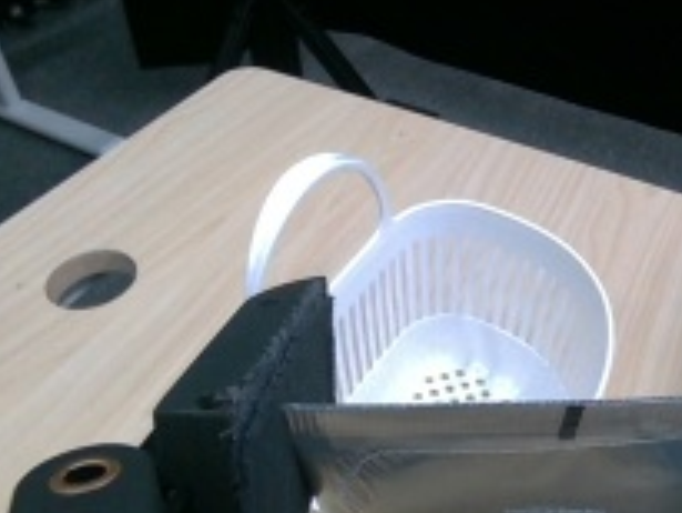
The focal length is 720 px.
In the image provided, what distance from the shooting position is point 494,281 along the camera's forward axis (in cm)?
34.0

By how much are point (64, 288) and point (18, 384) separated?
0.082m

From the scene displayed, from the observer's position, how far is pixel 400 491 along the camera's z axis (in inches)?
2.87

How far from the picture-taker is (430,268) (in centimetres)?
34.6

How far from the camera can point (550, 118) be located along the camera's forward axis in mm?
1688

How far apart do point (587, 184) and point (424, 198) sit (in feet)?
0.382

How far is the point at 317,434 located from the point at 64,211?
18.48 inches

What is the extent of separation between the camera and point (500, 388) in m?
0.366

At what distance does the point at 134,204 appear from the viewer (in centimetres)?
50.6

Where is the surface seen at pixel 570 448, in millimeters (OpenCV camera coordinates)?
(22, 19, 66)

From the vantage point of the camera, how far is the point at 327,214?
486 mm

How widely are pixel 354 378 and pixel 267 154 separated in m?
0.246

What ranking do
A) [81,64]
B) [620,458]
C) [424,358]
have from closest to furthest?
[620,458], [424,358], [81,64]

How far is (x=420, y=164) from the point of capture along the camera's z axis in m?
0.518

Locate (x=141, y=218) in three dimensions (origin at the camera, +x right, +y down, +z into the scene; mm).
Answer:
(-124, -24, 495)

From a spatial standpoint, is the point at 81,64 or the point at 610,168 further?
the point at 81,64

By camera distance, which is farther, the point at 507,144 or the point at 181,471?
the point at 507,144

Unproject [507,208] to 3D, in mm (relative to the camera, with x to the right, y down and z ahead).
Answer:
(113, -33, 477)

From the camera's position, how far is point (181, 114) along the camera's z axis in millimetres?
585

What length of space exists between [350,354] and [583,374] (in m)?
0.103

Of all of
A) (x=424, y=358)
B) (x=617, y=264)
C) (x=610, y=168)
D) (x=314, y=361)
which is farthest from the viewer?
(x=610, y=168)

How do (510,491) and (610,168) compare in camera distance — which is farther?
(610,168)

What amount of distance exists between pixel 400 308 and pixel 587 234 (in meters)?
0.172
